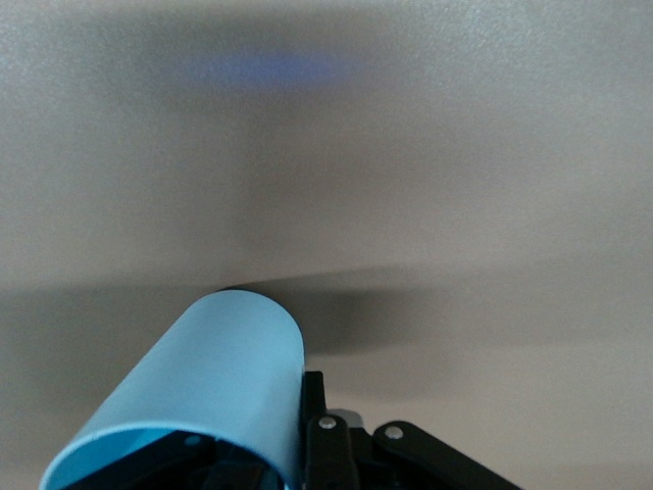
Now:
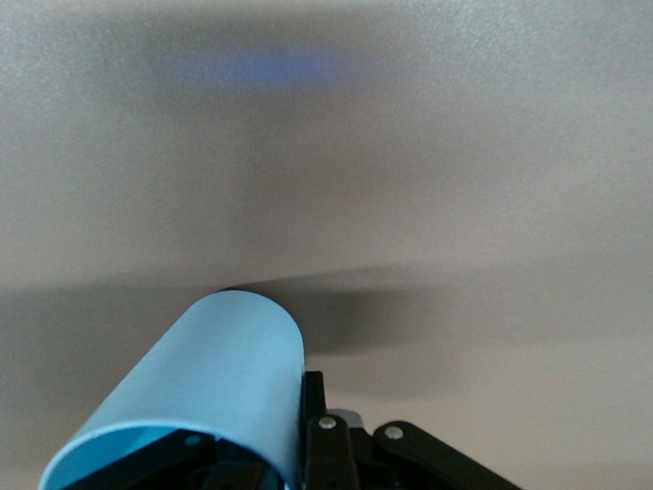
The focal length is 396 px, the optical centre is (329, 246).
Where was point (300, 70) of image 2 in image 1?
[306, 70]
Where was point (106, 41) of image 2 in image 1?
[112, 40]
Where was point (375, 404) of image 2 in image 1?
[376, 404]
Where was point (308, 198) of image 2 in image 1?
[313, 198]
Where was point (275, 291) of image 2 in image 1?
[276, 291]
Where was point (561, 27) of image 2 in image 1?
[568, 27]
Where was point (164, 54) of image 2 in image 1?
[170, 53]
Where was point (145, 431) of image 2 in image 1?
[144, 432]
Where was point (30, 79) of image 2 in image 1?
[35, 77]
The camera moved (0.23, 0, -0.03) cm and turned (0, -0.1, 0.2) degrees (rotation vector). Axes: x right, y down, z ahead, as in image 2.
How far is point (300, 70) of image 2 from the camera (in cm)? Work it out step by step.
In image 1: (306, 70)
Lens distortion: small
Without the rotation = (306, 70) rotated by (0, 0.1, -0.2) degrees = (306, 70)
Shift in x = 306 − 300 = 6 px, too small to triangulate
Depth by eye ≈ 13.1 cm
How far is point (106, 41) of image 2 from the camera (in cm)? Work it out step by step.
In image 1: (112, 40)
Lens distortion: small
Without the rotation = (112, 40) rotated by (0, 0.1, -0.2) degrees = (112, 41)
Shift in x = 112 − 106 = 6 px, too small to triangulate
Depth by eye ≈ 12.9 cm
